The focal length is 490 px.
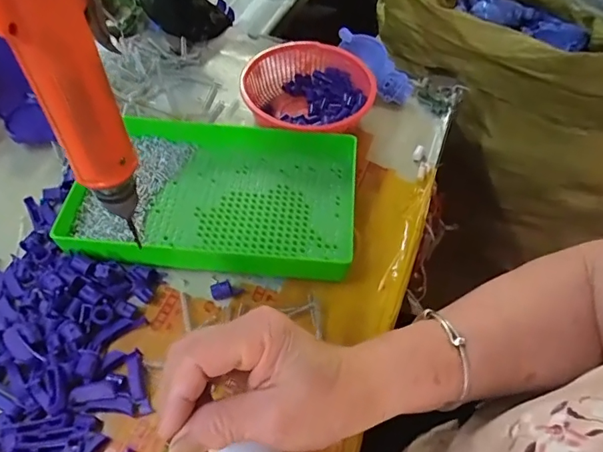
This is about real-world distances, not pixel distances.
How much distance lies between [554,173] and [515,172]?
1.79 inches

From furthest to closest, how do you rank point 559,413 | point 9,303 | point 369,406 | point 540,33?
point 540,33 > point 9,303 > point 369,406 > point 559,413

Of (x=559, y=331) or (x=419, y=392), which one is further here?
(x=559, y=331)

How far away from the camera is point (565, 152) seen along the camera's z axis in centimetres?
58.3

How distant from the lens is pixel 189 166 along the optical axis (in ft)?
1.54

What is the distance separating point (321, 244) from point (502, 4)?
21.50 inches

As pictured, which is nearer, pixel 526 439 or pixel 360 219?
pixel 526 439

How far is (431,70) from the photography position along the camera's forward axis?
2.128 ft

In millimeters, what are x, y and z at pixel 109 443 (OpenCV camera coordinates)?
(-130, 147, 331)

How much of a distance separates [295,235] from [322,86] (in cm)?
20.0

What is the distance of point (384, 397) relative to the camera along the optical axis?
28.4 cm

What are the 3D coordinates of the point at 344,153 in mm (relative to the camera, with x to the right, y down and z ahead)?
(42, -70, 474)

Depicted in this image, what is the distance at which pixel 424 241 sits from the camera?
2.152 ft

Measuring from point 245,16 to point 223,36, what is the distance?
0.20 metres

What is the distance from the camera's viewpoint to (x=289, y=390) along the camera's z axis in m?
0.26

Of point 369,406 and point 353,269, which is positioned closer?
point 369,406

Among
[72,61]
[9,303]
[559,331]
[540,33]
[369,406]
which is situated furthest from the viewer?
[540,33]

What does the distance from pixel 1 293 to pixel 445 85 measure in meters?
0.49

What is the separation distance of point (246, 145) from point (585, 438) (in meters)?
0.36

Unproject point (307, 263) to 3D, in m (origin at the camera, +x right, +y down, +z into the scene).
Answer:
(0.005, 0.030, 0.386)

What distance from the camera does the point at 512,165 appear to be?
0.60 m

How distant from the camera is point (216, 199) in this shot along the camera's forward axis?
44.9 cm

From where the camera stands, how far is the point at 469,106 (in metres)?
0.60
